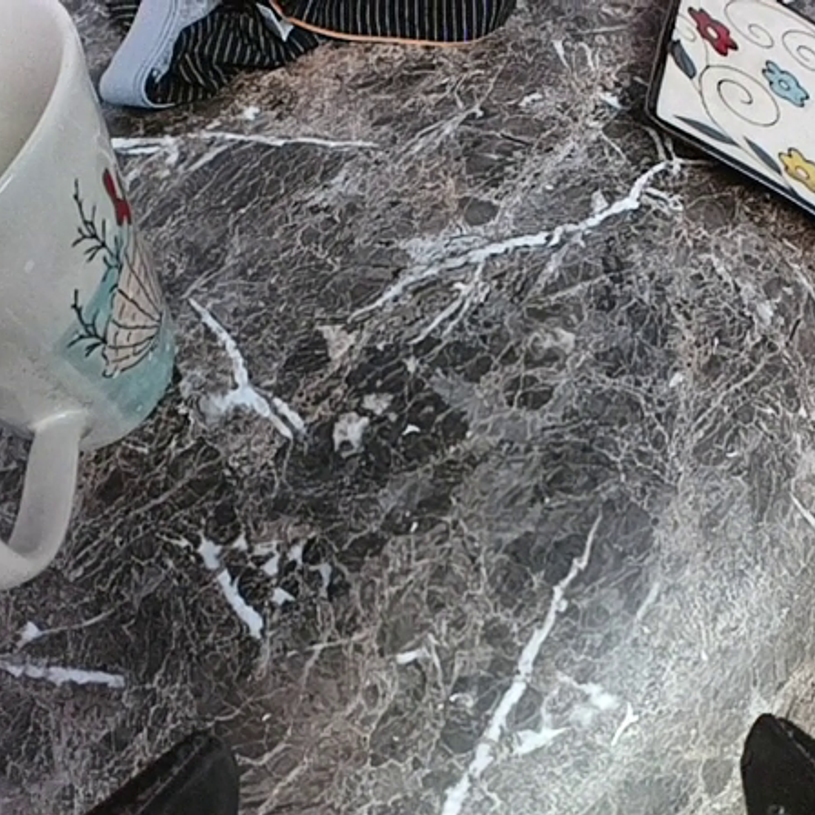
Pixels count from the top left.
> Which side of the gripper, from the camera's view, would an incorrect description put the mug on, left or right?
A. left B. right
B. right
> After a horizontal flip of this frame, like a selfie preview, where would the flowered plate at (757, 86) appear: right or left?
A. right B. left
B. left
